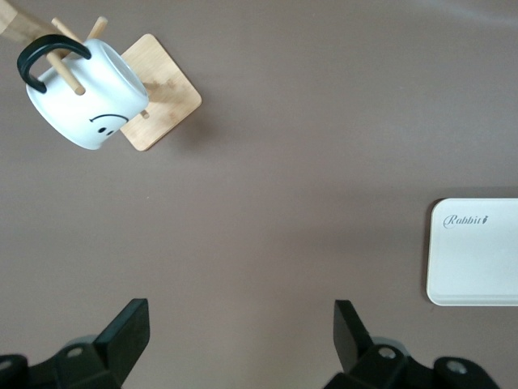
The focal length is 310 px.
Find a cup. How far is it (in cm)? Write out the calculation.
Location: (87, 117)
Edge pixels: (42, 115), (115, 52)
Span in pixels = sqrt((115 - 42)^2 + (115 - 52)^2) = 96 px
Actual span ≈ 10.0 cm
Depth = focal length * actual span / span in pixels = 310 * 10.0 / 96 = 32.3 cm
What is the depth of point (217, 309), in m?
0.65
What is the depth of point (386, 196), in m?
0.62
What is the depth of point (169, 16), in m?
0.58
